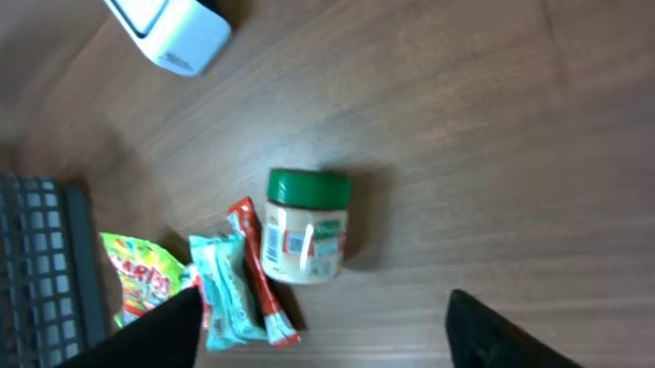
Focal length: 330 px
Q1. Guess how far the round green lid at [301, 188] is from the lens. (in centimeters)
A1. 23.8

Q2. Is the white barcode scanner at [178, 30] within a radius of 60 centimeters around the gripper fingertips? True or false?
A2. True.

Q3. Tell me whether the jaws would still fall short of the jar at [305, 211] once pushed 20 centimeters along their axis. True or false?
A3. False.

Q4. What is the lateral distance, with direction, from the gripper tips to the jar at [305, 211]? (in centimeters) Positive means right.
A4. -1.4

